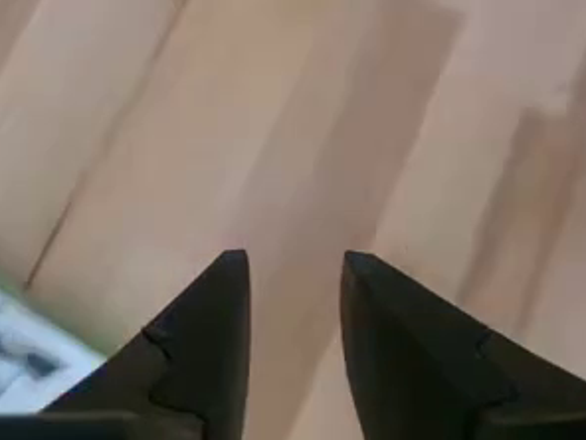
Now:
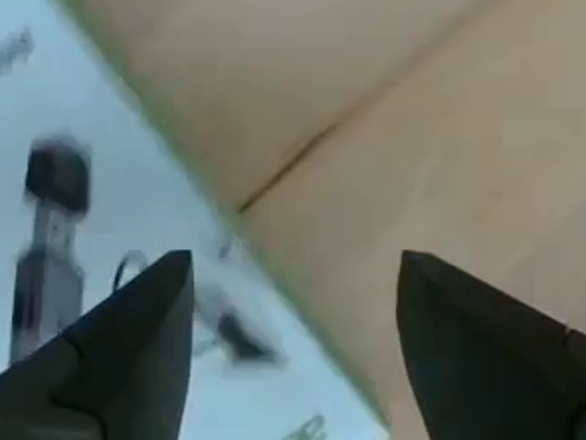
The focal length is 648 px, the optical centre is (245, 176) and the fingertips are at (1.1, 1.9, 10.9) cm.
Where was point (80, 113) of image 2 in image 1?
out of view
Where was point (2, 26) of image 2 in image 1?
out of view
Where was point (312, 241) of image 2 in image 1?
[78, 290]
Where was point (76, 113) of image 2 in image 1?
out of view
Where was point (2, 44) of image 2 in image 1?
out of view
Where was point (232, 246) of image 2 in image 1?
[16, 307]
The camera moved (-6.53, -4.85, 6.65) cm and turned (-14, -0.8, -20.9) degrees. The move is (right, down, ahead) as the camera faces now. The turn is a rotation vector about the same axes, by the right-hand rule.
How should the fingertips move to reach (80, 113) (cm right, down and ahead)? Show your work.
In image 1: out of view, so can't triangulate
Depth ≈ 12.3 cm
Right of the camera = (x − centre x) × depth / focal length = (80 − 245) × 12.3 / 648 = -3.1 cm
Down from the camera = (y − centre y) × depth / focal length = (113 − 176) × 12.3 / 648 = -1.2 cm
From the fingertips = (right, down, depth) − fingertips = (-3.1, -1.2, 12.3) − (1.1, 1.9, 10.9) = (-4.2, -3.1, 1.4) cm
Between the fingers? no
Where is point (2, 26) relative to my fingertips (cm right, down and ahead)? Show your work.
In image 1: out of view, so can't triangulate
Depth ≈ 12.1 cm
Right of the camera = (x − centre x) × depth / focal length = (2 − 245) × 12.1 / 648 = -4.5 cm
Down from the camera = (y − centre y) × depth / focal length = (26 − 176) × 12.1 / 648 = -2.8 cm
From the fingertips = (right, down, depth) − fingertips = (-4.5, -2.8, 12.1) − (1.1, 1.9, 10.9) = (-5.6, -4.7, 1.2) cm
Between the fingers? no
